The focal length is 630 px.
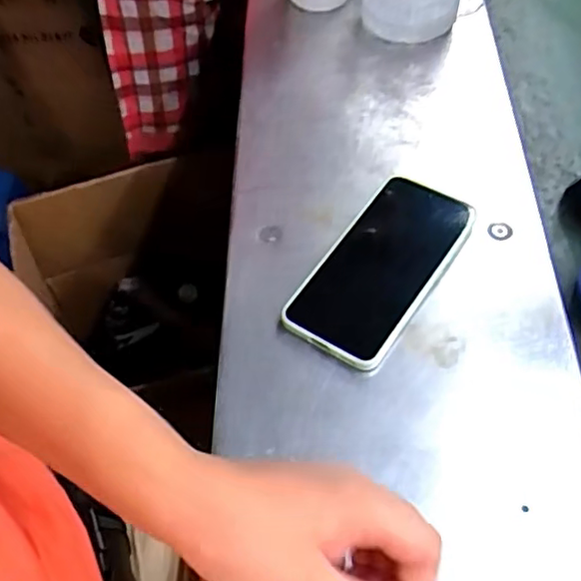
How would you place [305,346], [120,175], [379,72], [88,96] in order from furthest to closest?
1. [88,96]
2. [120,175]
3. [379,72]
4. [305,346]

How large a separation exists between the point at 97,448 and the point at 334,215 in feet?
1.023

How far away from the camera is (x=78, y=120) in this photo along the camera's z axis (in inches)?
50.02

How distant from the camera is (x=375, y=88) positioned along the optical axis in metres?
0.593

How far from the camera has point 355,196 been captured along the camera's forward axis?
51.5 cm

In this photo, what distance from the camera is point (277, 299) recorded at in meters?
0.459

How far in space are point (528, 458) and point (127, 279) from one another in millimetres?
700

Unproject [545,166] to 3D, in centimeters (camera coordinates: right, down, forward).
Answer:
(21.6, -10.5, 56.2)

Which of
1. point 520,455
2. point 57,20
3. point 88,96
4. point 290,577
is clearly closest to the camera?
point 290,577

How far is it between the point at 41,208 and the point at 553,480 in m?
0.703

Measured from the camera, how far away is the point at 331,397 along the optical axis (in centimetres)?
42.3

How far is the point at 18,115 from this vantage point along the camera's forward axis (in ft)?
4.159

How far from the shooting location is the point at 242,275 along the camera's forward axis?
0.479 metres

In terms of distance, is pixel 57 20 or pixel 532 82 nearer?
pixel 532 82

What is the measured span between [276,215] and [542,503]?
28.1cm

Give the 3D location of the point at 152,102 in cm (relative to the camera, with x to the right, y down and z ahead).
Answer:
(-18.9, -25.5, 86.7)

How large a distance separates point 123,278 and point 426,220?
0.611m

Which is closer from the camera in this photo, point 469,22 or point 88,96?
point 469,22

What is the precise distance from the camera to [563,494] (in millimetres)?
378

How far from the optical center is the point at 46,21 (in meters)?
1.083

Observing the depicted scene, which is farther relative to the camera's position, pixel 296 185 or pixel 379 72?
pixel 379 72

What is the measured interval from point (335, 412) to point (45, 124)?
109.6 cm

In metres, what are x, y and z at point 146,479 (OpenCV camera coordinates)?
(-0.056, 0.073, 0.238)
